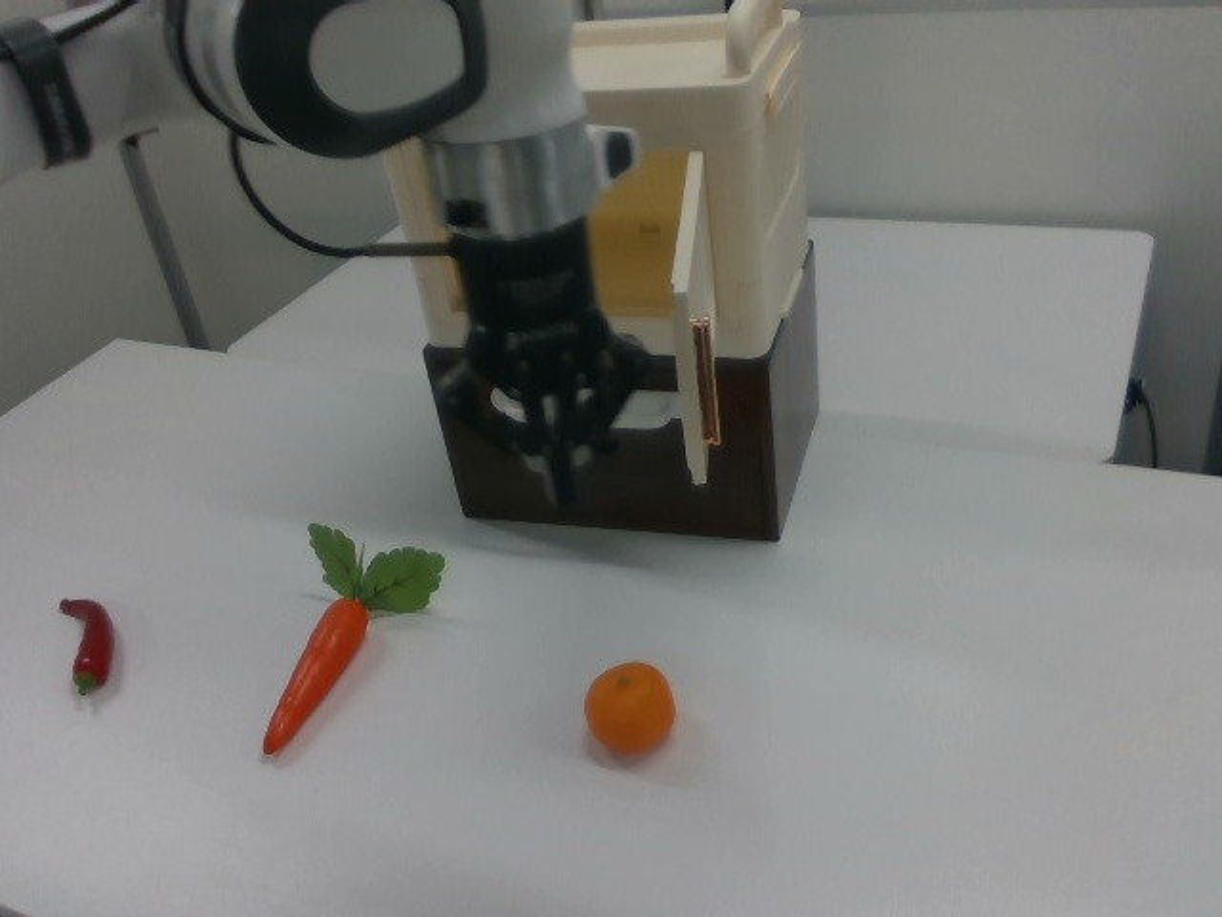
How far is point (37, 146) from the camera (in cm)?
54.6
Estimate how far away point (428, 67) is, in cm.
51.4
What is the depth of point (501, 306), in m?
0.615
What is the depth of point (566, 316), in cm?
62.3
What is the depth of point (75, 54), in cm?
54.7
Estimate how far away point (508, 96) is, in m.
0.559
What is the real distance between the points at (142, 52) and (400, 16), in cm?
15.4
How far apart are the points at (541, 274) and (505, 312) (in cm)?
2.9
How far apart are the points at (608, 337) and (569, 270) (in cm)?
6.0
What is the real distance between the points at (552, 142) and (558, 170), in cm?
1.5
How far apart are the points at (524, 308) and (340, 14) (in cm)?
17.9
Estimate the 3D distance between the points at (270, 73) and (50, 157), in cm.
13.9
